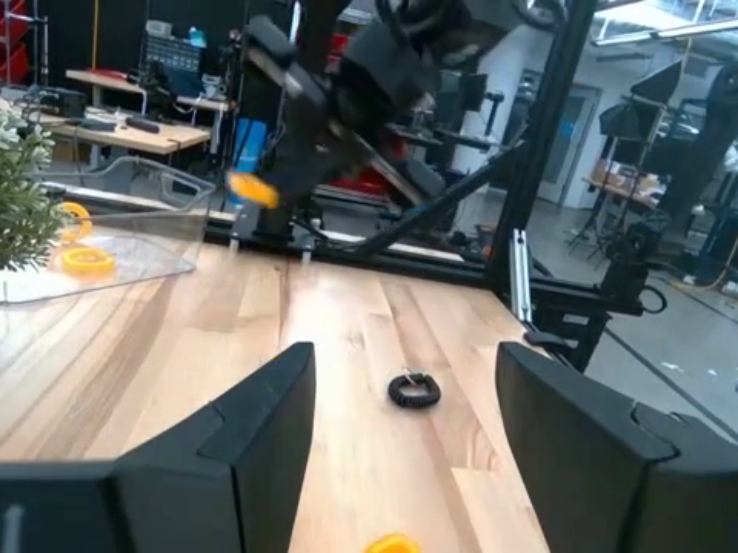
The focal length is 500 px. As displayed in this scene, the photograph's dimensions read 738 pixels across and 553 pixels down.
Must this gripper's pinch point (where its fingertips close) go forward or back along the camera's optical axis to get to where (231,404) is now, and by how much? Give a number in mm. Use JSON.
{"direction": "back", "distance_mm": 34}

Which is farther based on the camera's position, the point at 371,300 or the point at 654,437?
the point at 371,300

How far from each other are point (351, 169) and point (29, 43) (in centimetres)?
439.3

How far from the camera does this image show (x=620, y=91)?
4344 millimetres

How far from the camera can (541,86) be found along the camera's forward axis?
2.389ft

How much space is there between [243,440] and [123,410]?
0.344m

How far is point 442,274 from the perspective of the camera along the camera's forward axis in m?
0.815

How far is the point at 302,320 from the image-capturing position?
0.565 meters

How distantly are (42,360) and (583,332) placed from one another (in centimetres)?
79.4

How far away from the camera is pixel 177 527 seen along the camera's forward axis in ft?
0.147

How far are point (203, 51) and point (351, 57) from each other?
4241 millimetres

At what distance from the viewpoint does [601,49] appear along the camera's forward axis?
4.470 meters

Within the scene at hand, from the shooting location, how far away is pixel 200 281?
0.604 metres

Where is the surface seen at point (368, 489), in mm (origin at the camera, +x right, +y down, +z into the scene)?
(-1, 146, 340)

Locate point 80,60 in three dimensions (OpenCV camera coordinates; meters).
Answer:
(-2.211, -1.656, 3.770)

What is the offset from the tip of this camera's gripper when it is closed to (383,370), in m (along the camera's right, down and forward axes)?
(0.005, 0.075, 0.389)

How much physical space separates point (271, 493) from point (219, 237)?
71.2cm

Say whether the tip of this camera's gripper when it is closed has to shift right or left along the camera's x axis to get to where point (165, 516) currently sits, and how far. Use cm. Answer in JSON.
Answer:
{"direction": "left", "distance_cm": 2.7}

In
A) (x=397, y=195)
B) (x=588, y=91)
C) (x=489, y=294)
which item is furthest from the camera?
(x=588, y=91)

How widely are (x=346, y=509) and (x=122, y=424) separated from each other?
0.548 feet

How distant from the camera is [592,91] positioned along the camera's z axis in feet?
14.503

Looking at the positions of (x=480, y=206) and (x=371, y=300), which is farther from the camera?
(x=480, y=206)

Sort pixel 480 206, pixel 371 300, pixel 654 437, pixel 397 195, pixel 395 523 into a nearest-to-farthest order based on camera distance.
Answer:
pixel 654 437, pixel 395 523, pixel 397 195, pixel 371 300, pixel 480 206

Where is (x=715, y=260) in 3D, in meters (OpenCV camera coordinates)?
(3.033, -0.140, 4.349)

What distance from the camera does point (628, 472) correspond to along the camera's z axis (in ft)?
0.202

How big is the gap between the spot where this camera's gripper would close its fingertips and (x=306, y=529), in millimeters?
236

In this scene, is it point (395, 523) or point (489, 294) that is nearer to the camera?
point (395, 523)
